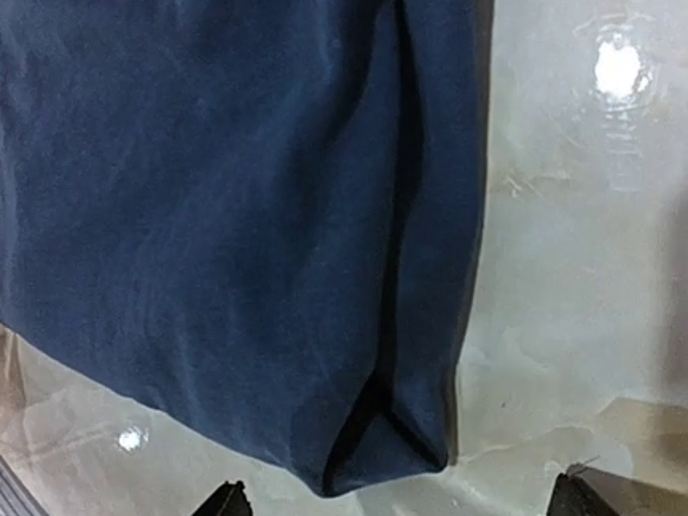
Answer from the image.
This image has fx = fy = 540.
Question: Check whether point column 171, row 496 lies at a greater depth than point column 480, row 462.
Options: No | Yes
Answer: Yes

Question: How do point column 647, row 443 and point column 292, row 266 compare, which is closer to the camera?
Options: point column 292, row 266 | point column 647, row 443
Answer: point column 647, row 443

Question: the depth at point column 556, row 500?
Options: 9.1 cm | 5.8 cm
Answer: 9.1 cm

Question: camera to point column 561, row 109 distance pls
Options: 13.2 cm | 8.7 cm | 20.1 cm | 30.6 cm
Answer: 8.7 cm

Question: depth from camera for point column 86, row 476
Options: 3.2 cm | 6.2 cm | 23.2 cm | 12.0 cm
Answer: 23.2 cm

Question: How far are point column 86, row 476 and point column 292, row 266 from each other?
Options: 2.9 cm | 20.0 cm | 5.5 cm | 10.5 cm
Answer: 20.0 cm

